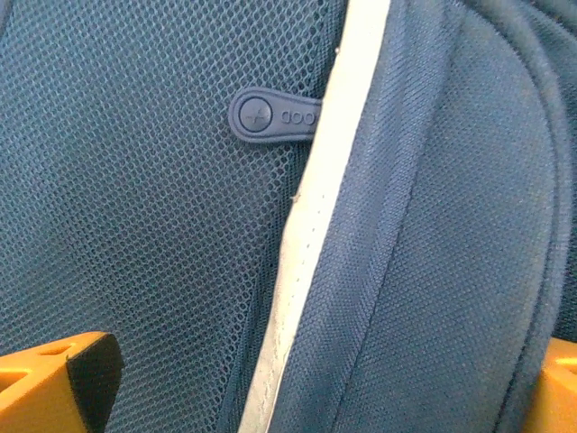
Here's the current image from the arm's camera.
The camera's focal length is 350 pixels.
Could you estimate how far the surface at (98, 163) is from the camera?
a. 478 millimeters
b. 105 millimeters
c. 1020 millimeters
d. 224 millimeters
b.
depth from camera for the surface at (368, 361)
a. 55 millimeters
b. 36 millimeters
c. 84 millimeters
c.
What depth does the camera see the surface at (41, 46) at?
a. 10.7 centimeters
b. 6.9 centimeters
a.
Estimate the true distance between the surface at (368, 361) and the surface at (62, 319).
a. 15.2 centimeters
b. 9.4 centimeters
b.
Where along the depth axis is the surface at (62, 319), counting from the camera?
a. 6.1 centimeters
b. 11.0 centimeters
b.
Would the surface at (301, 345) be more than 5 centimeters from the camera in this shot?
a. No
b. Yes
b.
